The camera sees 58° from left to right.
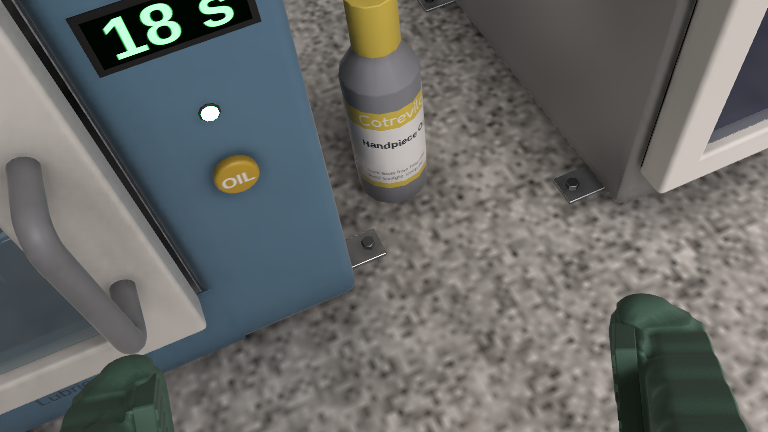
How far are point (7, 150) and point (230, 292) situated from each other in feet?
0.60

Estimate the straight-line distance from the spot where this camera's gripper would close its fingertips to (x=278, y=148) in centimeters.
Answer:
14.9

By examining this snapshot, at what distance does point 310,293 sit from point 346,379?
5.9 centimetres

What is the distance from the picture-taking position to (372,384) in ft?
1.42

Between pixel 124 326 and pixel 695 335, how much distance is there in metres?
0.21

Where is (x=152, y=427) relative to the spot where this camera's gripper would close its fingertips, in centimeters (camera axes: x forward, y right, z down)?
(-3.9, -6.5, 0.2)

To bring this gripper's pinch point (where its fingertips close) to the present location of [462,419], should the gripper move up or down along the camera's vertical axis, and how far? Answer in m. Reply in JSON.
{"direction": "down", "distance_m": 0.067}

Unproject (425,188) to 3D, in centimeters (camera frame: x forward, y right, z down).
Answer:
(51.6, 3.1, -2.1)

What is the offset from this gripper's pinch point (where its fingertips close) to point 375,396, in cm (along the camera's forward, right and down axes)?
(20.1, -0.7, 5.7)

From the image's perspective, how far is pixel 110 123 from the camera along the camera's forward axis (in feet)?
0.94

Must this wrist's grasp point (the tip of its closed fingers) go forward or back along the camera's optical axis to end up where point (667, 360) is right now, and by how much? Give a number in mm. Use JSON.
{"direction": "back", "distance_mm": 51}

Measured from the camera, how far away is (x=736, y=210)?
480mm

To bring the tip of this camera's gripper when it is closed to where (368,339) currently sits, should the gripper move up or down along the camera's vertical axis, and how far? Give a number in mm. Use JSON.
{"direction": "down", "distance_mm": 26}

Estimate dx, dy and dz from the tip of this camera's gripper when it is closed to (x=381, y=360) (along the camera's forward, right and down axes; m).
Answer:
(0.214, -0.004, 0.037)

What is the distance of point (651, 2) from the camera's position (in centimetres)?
36.7

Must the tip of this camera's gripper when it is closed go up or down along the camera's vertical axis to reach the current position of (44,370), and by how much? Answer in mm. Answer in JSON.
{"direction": "down", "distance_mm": 24}

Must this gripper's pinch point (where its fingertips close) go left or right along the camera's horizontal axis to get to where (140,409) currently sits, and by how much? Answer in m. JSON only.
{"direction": "left", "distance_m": 0.068}

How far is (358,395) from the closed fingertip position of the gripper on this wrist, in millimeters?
211

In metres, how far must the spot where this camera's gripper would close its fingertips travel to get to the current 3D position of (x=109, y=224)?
0.14

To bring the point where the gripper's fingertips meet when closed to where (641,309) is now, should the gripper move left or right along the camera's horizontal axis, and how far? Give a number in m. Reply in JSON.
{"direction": "right", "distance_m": 0.075}
